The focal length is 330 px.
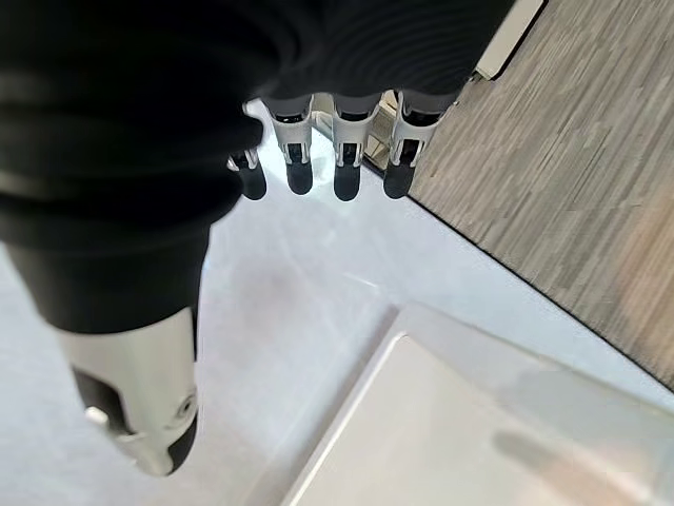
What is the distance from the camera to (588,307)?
1.066 m

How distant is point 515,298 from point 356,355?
0.757 ft

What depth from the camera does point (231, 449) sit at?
41.8 centimetres

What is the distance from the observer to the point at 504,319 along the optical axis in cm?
44.4

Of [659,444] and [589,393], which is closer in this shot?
[659,444]

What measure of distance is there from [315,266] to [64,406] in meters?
0.343

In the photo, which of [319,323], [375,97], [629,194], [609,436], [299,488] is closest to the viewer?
[375,97]

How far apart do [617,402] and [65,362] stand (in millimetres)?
504

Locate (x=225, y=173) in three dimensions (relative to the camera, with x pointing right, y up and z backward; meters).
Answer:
(-0.019, 0.019, -0.065)

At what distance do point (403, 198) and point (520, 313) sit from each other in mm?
222

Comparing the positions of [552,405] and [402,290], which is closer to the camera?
[552,405]

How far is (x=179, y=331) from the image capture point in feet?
0.224

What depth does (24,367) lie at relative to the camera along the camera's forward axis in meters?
0.384

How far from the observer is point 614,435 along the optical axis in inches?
5.69

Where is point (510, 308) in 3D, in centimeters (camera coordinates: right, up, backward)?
(25.5, -5.3, -44.7)

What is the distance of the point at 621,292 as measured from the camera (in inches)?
39.26

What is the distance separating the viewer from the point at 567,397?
6.79 inches

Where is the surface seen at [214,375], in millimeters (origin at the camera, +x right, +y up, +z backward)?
(-134, -134, -414)

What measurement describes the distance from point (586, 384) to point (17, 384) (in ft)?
1.779

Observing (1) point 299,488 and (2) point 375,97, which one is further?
(1) point 299,488

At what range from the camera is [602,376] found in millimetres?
459

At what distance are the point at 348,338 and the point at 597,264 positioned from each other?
1141mm

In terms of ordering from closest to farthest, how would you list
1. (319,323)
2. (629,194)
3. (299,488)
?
1. (299,488)
2. (319,323)
3. (629,194)
